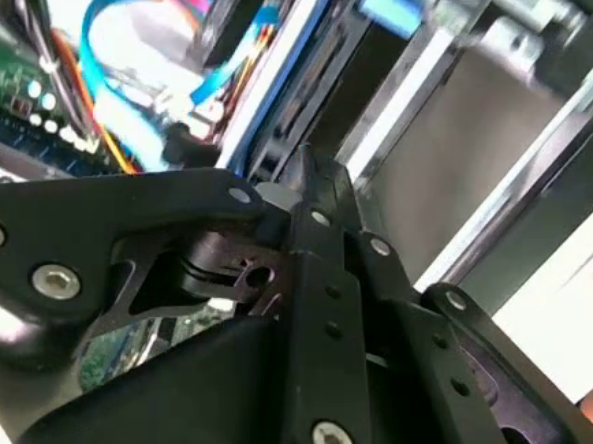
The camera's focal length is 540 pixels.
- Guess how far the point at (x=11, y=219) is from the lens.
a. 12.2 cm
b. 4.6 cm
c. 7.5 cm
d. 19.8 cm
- c. 7.5 cm
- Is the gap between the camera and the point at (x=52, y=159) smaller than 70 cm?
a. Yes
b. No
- a. Yes
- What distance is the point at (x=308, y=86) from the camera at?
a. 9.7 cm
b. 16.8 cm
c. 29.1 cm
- b. 16.8 cm
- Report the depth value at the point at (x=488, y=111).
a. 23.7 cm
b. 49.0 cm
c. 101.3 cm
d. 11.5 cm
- a. 23.7 cm
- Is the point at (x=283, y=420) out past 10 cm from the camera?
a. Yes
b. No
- b. No
